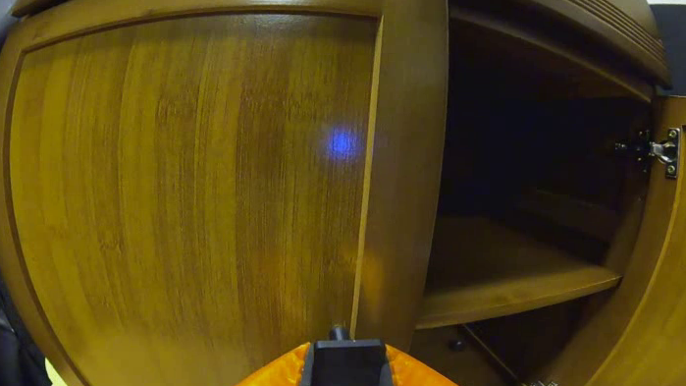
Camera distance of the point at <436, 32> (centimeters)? Around 12.3 cm.
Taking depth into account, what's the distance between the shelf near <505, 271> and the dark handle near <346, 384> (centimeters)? Around 19.2 cm.
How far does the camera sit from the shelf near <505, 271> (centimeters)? Around 24.2 cm.
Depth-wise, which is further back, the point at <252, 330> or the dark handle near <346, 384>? The point at <252, 330>.
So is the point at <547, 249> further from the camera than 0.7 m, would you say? No.
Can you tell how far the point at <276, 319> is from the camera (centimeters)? Around 14.9 cm.
